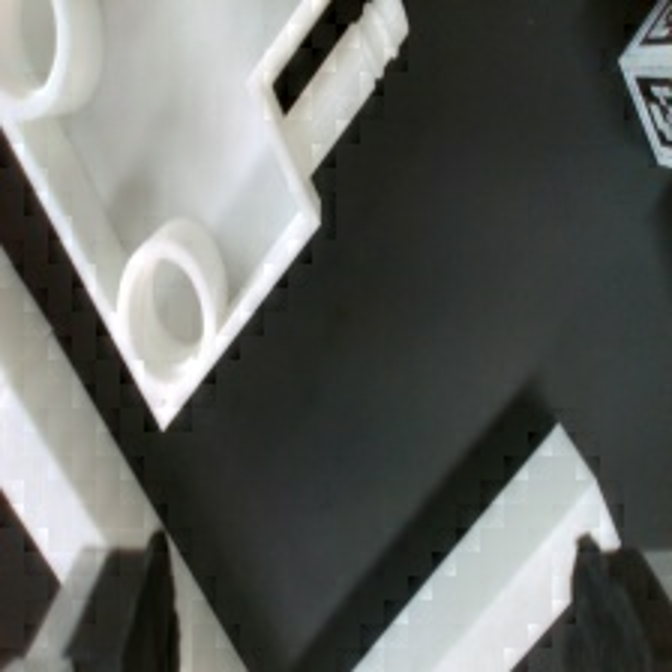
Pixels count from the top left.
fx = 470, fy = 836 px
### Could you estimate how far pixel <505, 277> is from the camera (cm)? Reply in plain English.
Roughly 19.6 centimetres from the viewpoint.

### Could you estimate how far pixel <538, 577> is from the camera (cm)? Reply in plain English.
Roughly 18.5 centimetres from the viewpoint.

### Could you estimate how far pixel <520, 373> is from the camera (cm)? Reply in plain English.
Roughly 20.3 centimetres from the viewpoint.

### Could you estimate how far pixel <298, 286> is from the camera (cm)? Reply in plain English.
Roughly 19.3 centimetres from the viewpoint.

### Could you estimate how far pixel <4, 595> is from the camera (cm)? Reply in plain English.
Roughly 21.2 centimetres from the viewpoint.

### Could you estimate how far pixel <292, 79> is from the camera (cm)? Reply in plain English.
Roughly 17.9 centimetres from the viewpoint.

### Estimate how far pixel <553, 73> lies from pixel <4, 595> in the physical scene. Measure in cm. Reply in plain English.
It comes to 26.5 centimetres.

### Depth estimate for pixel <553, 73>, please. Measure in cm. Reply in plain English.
Roughly 18.3 centimetres.

